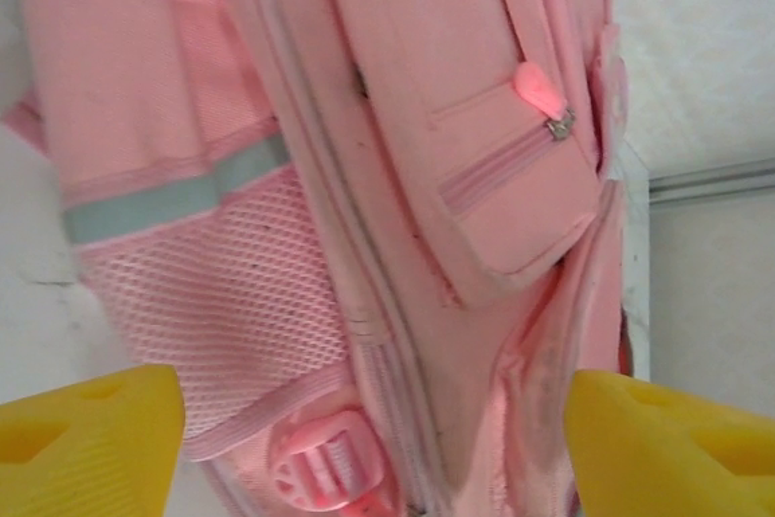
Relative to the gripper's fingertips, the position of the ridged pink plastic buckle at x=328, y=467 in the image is lower.
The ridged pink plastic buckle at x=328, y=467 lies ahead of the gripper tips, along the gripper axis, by 2.0 inches.
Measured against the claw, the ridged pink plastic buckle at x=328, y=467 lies left.
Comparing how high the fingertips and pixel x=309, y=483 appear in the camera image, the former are higher.
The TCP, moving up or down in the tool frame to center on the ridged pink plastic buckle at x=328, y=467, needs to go 3.6 inches down.
